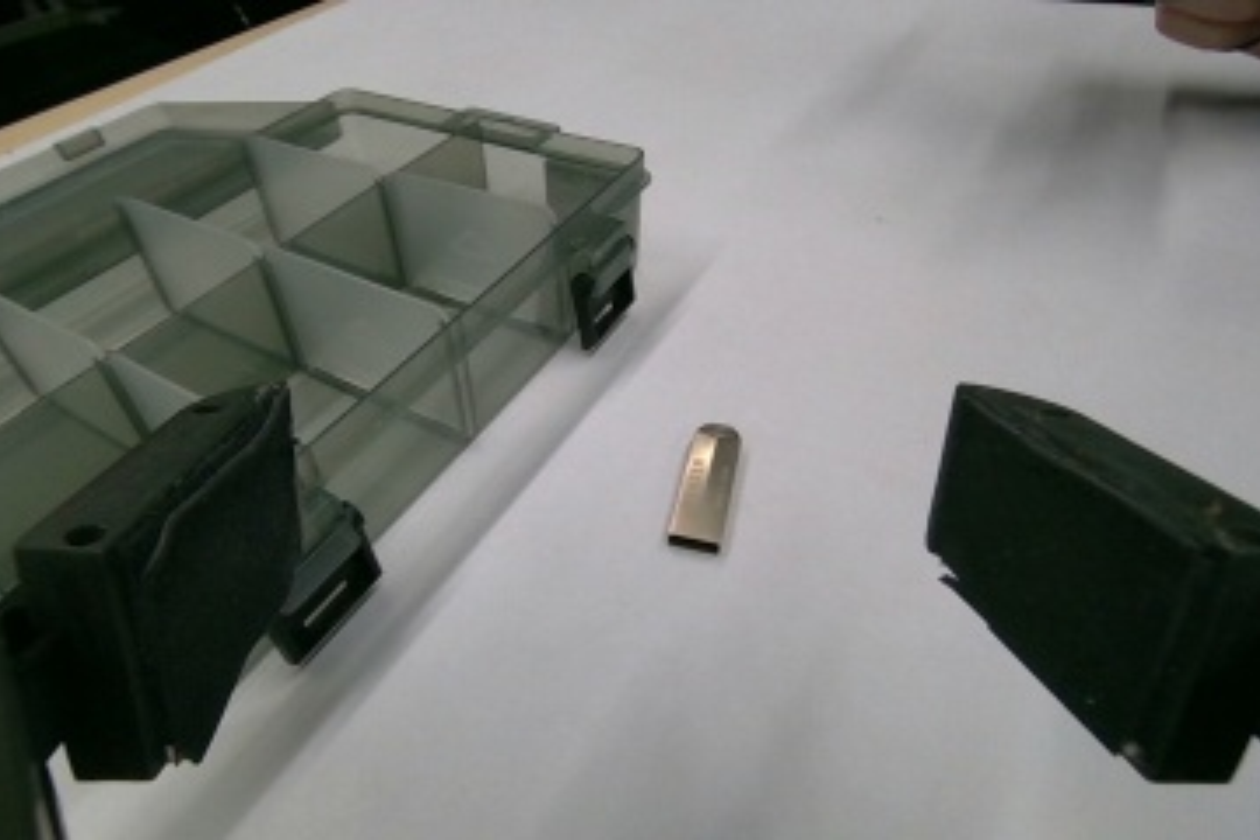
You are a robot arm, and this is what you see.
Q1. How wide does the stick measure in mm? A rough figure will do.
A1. 13

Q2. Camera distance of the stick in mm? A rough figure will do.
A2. 186

